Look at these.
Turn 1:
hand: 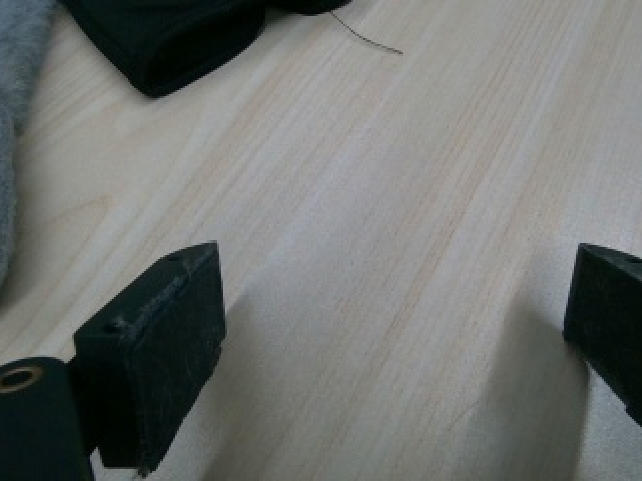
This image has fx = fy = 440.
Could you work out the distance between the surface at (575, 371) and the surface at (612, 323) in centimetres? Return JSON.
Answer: {"answer_cm": 2.8}
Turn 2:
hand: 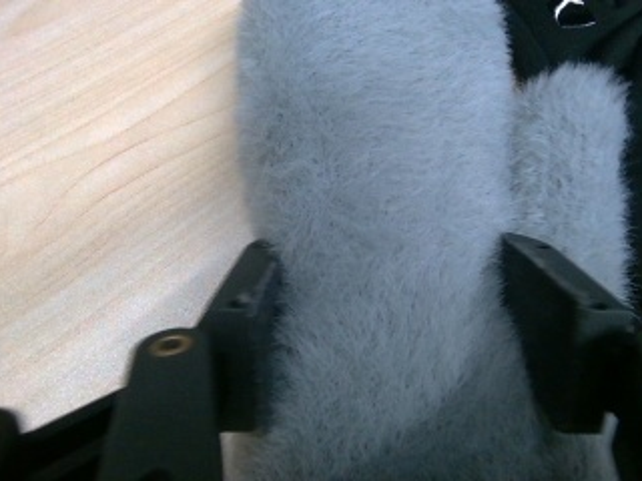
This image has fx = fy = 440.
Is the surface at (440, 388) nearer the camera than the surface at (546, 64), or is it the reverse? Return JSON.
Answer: {"answer": "surface at (440, 388)"}
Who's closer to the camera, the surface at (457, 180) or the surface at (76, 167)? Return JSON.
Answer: {"answer": "surface at (457, 180)"}
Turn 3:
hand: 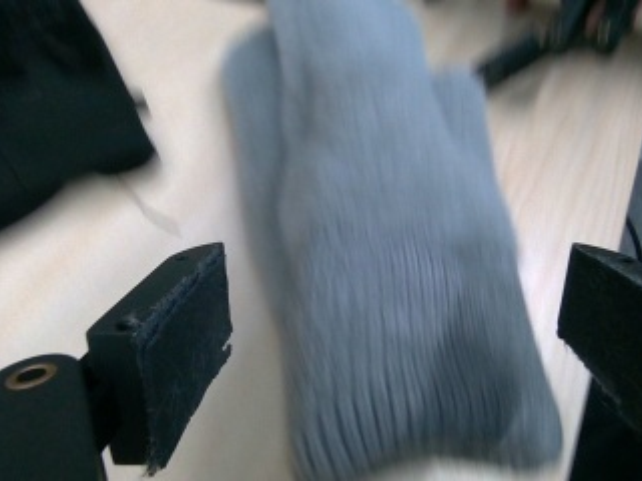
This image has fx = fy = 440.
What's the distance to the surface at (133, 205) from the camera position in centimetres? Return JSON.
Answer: {"answer_cm": 19.9}
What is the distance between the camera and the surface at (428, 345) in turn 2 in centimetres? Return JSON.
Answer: {"answer_cm": 8.1}
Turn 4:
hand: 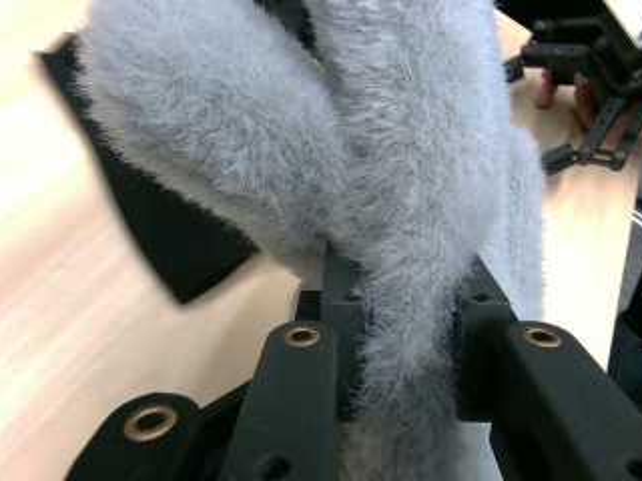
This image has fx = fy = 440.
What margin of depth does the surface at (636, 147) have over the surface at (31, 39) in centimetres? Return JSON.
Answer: {"answer_cm": 10.7}
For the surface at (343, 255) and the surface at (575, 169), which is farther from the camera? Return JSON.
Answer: {"answer": "surface at (575, 169)"}
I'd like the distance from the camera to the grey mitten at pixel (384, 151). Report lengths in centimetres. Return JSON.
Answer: {"answer_cm": 8.9}
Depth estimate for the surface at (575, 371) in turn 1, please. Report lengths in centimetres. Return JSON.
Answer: {"answer_cm": 9.6}
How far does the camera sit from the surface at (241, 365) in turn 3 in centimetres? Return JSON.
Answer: {"answer_cm": 17.4}
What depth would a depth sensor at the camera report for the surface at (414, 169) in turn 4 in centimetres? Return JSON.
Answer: {"answer_cm": 8.8}
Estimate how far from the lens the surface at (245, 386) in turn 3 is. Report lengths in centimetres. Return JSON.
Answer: {"answer_cm": 17.1}
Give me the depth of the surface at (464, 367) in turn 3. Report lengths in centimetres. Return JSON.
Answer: {"answer_cm": 12.8}
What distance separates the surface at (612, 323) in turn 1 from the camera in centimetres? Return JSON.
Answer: {"answer_cm": 7.3}
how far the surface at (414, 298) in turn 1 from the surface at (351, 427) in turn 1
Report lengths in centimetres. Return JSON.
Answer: {"answer_cm": 3.4}
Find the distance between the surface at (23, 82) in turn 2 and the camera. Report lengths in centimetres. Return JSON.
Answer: {"answer_cm": 14.4}
